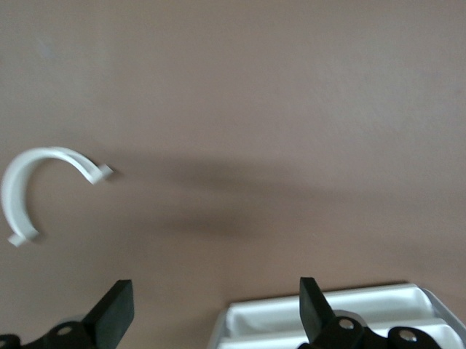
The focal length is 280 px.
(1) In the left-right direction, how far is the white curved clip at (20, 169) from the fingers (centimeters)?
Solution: left 31.1
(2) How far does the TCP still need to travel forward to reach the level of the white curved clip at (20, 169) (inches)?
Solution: 10.1
